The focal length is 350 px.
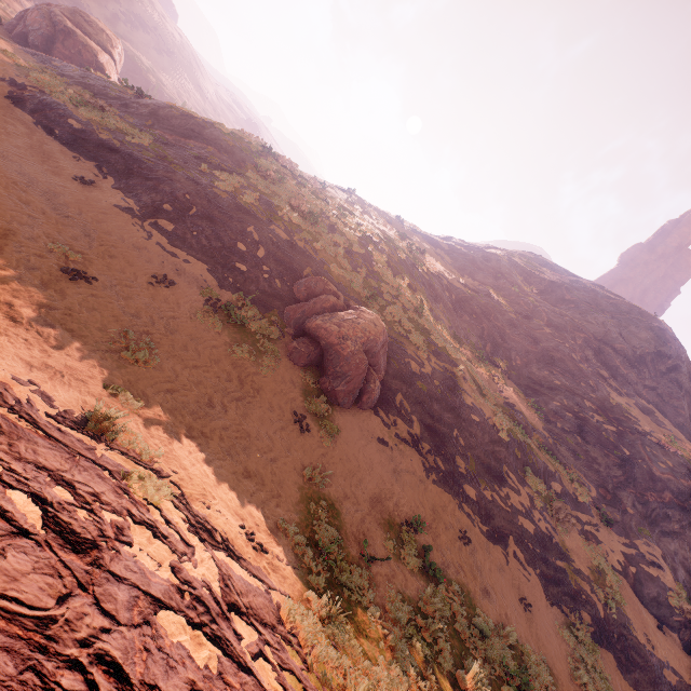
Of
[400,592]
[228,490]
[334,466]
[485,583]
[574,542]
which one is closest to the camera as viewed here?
[228,490]

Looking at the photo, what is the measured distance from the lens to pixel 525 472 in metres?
16.2

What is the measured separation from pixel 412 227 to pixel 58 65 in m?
30.1

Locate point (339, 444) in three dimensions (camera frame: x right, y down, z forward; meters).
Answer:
(-0.18, 3.04, 10.62)

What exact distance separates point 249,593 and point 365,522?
16.8 ft

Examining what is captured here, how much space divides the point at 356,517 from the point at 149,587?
662 cm

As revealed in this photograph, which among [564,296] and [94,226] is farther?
[564,296]

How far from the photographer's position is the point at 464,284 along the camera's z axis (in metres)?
30.5

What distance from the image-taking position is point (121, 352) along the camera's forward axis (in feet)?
23.8

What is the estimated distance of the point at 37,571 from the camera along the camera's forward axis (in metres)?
2.14

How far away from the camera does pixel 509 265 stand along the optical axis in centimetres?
3884

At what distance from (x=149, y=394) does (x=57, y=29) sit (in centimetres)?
3173

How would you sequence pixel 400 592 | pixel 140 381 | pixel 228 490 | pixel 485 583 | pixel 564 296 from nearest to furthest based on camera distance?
pixel 228 490, pixel 140 381, pixel 400 592, pixel 485 583, pixel 564 296

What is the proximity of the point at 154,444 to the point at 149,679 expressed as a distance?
429 centimetres

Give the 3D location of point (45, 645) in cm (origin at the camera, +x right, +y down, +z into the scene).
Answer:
(-144, 144, 166)

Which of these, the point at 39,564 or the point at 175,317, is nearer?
the point at 39,564

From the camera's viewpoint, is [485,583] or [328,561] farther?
[485,583]

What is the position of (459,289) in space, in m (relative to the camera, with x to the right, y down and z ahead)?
(9.49, -4.63, 28.78)

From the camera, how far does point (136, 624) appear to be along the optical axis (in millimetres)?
2354

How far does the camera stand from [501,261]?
37.9m

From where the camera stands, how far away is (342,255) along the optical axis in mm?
18719

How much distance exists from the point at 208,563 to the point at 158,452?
2203 millimetres

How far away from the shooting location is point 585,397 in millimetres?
25344
